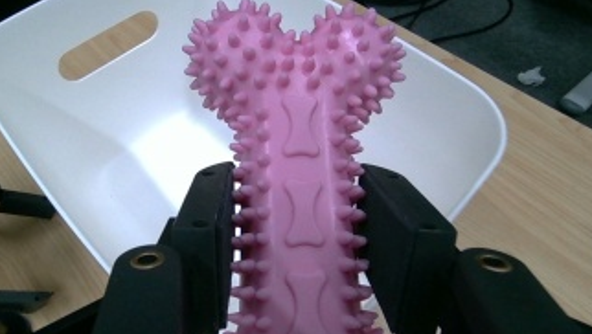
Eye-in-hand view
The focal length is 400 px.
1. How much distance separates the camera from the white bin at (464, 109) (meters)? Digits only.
0.210
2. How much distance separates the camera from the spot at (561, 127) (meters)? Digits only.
0.383
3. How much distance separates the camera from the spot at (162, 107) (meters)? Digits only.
0.356
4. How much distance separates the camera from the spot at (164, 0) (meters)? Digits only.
0.298
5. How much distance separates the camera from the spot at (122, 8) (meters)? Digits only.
0.279
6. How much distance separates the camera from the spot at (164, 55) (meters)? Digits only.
0.326
